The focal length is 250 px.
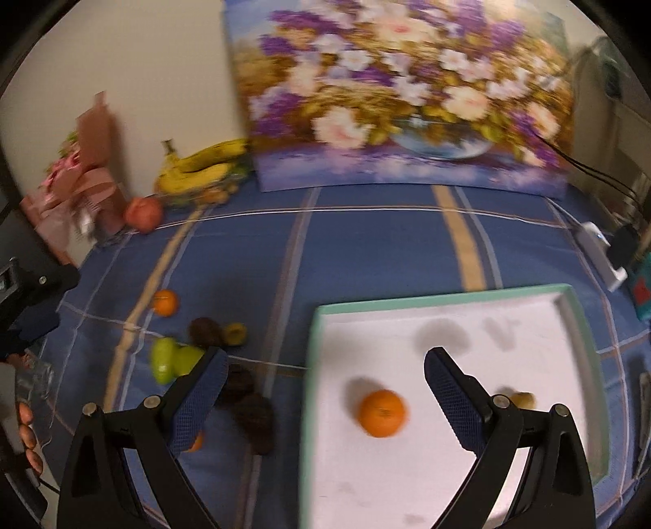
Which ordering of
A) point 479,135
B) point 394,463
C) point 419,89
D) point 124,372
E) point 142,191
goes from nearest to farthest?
point 394,463 < point 124,372 < point 419,89 < point 479,135 < point 142,191

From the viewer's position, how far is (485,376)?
0.18 m

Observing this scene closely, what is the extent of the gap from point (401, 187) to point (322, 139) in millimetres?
145

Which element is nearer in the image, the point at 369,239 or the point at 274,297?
the point at 274,297

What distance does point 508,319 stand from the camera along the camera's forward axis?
205 millimetres

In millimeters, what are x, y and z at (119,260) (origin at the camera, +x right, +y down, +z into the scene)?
(-425, -39, 388)

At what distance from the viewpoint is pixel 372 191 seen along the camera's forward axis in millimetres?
364

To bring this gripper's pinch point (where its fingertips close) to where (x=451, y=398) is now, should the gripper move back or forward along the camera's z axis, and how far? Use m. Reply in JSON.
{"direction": "back", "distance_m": 0.050}

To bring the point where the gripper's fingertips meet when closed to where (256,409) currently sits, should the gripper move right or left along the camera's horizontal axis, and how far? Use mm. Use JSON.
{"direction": "left", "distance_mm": 55}

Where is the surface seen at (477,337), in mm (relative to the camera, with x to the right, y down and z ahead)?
(147, 56, 203)

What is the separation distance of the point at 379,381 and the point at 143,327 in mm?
305

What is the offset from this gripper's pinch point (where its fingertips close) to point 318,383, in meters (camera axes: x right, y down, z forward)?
(-0.006, 0.054, 0.075)

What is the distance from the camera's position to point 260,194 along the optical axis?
0.41 m

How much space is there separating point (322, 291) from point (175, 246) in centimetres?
27.7

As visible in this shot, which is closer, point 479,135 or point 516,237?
point 516,237

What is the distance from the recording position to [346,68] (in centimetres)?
26.0

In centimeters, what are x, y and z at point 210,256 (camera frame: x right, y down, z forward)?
(-16.3, -3.3, 33.1)

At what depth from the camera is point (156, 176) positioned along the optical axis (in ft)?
1.56

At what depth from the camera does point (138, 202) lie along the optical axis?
0.41 metres

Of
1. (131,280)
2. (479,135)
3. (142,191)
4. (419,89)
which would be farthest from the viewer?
(142,191)

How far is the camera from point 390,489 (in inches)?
5.43

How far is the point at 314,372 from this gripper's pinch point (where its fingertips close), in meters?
0.07

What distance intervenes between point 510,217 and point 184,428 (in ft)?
1.38

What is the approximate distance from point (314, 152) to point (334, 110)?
0.252ft

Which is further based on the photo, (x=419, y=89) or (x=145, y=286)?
(x=145, y=286)

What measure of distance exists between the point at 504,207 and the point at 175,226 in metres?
0.57

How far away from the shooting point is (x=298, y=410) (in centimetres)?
19.4
